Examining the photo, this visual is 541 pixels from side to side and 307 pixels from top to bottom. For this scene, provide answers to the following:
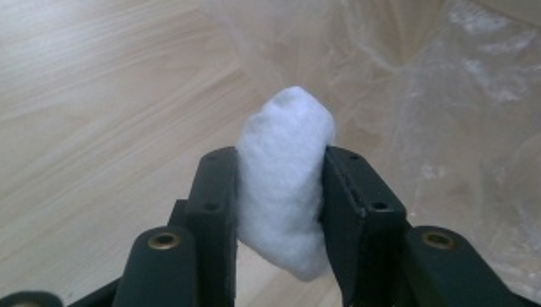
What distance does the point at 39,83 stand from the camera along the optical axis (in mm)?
218

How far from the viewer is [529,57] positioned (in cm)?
15.0

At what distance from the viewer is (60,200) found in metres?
0.179

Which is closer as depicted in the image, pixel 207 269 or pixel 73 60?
pixel 207 269

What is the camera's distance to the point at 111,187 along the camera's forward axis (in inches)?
7.47

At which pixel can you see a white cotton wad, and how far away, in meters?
(284, 179), 0.100 meters

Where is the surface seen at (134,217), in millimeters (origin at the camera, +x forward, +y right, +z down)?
(183, -67, 32)

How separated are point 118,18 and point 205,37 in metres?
0.064

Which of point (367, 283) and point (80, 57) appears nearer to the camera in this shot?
point (367, 283)

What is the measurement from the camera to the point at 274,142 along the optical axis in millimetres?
104

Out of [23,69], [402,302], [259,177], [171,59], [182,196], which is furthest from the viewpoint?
[171,59]

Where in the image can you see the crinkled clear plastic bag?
(436,112)

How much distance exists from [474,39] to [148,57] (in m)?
0.193

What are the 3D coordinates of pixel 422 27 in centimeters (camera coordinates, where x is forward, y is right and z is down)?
(16.0, 6.1, -5.1)

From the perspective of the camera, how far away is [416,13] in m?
0.158

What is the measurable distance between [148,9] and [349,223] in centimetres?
26.3

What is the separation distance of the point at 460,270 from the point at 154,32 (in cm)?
26.0

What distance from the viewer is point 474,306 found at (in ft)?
0.189

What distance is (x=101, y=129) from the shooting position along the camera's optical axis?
210 mm
